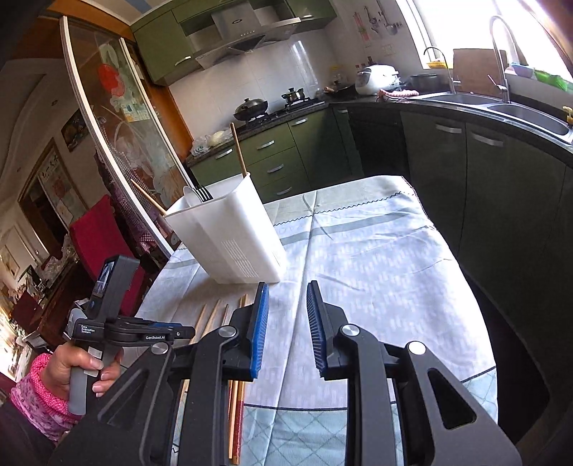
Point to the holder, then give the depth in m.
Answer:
(233, 236), 0.281 m

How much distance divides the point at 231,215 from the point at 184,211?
0.071 m

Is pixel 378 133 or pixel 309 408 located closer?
pixel 309 408

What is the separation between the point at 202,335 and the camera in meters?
0.292

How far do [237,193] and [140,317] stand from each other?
1.230 feet

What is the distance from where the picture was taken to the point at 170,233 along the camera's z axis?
1.210m

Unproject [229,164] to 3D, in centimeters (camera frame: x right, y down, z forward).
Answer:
(-45.3, -58.7, 169.8)

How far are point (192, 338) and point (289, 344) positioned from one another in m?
0.154

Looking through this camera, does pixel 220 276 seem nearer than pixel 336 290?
No

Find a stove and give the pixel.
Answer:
(271, 111)

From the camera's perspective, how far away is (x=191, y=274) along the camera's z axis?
1.467ft

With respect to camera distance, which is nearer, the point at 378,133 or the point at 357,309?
the point at 357,309

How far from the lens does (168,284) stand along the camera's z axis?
1.480ft

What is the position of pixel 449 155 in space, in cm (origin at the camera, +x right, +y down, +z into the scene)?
(64.2, -31.7, 63.6)

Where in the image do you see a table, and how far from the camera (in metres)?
(370, 269), 0.284 metres

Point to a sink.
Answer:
(519, 111)

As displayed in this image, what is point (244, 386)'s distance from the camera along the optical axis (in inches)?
8.32

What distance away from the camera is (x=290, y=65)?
68.76 inches

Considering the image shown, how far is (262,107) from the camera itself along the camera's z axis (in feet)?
5.467

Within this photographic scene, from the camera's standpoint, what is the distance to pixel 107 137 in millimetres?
728

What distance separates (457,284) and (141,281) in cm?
150.4
